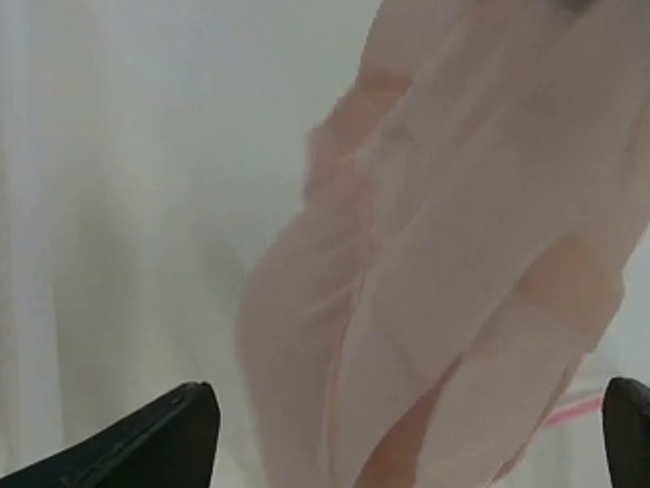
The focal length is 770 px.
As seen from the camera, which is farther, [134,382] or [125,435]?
[134,382]

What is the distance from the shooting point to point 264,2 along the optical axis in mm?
495

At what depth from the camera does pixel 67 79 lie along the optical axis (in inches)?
17.45

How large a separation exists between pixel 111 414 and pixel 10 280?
0.11 m

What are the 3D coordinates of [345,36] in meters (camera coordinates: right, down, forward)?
(0.014, -0.132, 0.505)

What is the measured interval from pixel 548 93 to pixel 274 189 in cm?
33.3

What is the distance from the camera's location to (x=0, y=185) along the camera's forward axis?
1.078 feet

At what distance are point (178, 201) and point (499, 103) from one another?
0.32 m

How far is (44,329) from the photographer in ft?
0.99

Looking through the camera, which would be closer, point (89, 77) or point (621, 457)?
point (621, 457)

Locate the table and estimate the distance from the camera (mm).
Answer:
(156,223), 432 mm

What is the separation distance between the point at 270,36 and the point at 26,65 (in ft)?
0.62

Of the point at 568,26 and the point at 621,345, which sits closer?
the point at 568,26

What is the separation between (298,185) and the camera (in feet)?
1.52

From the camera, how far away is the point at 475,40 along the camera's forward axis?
0.14 m

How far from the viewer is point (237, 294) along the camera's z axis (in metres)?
0.43

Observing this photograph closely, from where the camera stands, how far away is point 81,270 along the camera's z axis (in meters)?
0.41

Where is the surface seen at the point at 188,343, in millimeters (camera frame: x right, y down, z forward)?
(-72, 53, 416)
